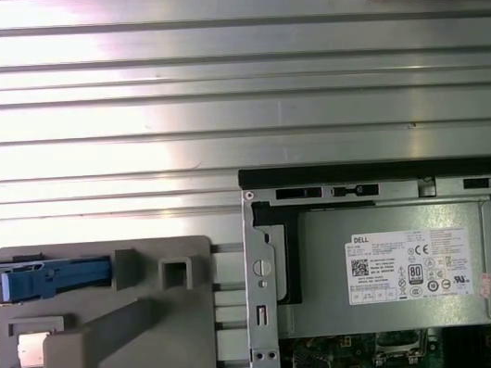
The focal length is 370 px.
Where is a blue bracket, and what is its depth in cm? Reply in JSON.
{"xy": [27, 280], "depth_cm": 22.3}
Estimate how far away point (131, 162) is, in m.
0.379
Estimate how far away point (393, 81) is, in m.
0.389
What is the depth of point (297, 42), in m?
0.386
